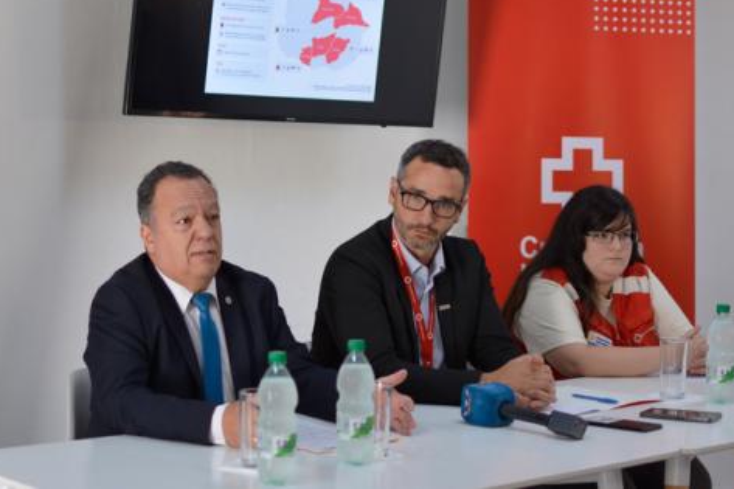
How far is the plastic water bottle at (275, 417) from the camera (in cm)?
235.7
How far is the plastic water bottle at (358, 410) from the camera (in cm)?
250.2
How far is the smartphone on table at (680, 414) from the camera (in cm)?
307.6
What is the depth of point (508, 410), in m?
2.902
